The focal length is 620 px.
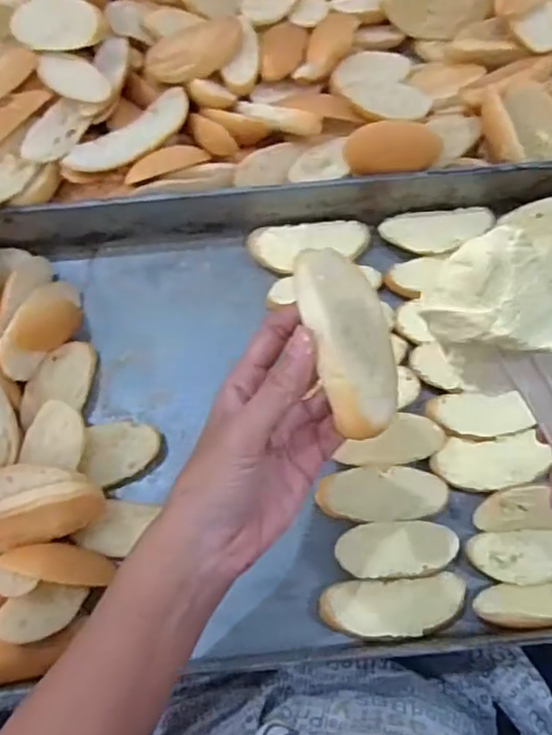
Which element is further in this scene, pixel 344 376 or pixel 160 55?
pixel 160 55

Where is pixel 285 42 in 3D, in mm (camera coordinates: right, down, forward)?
(10, -279, 575)

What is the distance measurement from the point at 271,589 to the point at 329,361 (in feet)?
0.813

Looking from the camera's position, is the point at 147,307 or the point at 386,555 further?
the point at 147,307

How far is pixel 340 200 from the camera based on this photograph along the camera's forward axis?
0.533m

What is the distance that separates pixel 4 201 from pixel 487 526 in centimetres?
45.6

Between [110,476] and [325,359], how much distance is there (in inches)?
10.43

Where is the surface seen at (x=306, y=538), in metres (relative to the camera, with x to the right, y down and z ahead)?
(0.025, 0.136, 0.471)

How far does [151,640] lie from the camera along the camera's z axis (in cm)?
30.4

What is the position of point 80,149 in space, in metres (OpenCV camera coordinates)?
(-0.154, -0.168, 0.516)

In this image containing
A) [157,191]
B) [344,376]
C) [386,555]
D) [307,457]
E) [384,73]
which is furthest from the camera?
[384,73]

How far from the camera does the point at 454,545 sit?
0.442 meters

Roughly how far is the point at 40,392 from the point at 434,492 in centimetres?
32.0

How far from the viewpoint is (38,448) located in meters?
0.463

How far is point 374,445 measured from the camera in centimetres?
47.6

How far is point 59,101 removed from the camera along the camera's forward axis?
1.743 ft

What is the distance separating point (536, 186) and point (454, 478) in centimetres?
25.5

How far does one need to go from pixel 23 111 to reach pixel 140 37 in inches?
4.64

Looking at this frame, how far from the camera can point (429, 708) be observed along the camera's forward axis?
0.375 meters

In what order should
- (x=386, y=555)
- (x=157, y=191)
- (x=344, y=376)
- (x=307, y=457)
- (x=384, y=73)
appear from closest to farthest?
(x=344, y=376)
(x=307, y=457)
(x=386, y=555)
(x=157, y=191)
(x=384, y=73)

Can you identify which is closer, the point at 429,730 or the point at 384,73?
the point at 429,730

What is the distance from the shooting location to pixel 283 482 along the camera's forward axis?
12.89 inches

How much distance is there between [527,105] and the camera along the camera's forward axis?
1.729 feet
